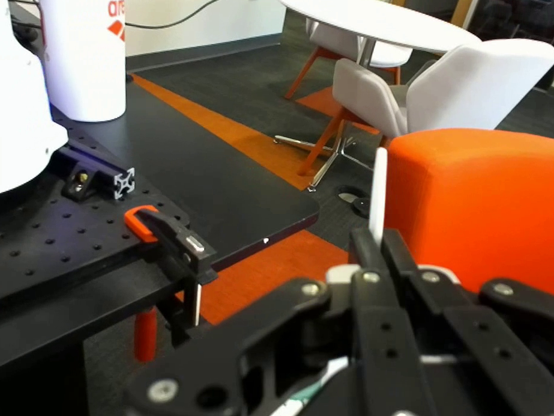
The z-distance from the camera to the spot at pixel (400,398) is 7 centimeters.
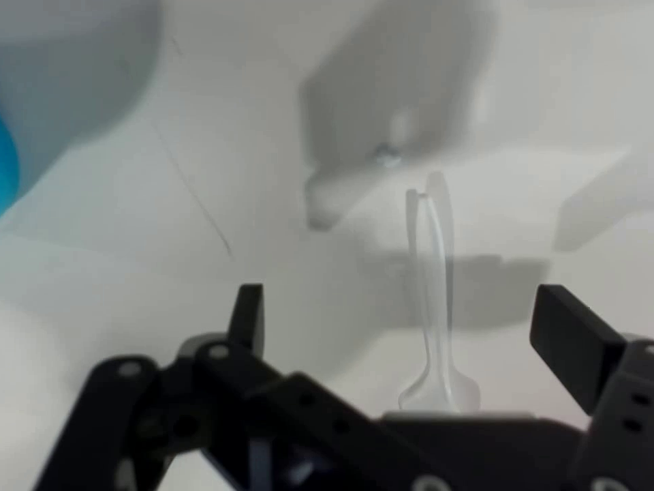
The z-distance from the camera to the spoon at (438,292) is 20 centimeters.
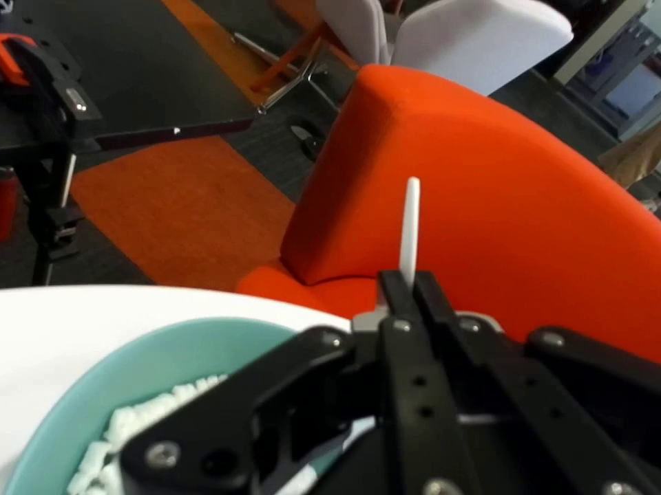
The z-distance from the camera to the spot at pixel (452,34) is 133 centimeters.
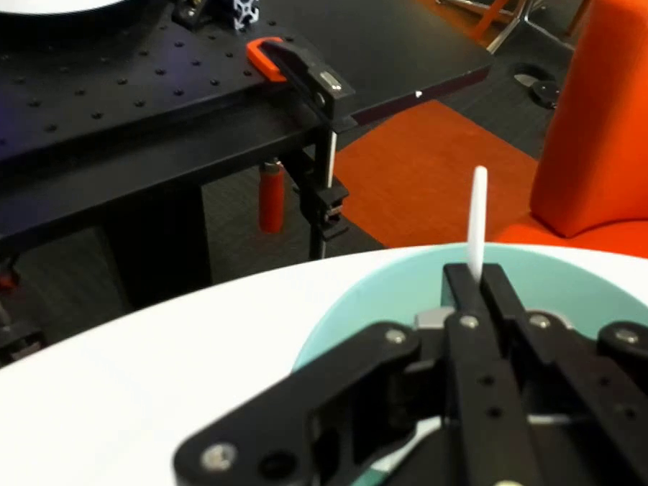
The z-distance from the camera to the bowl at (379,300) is 25 centimeters.
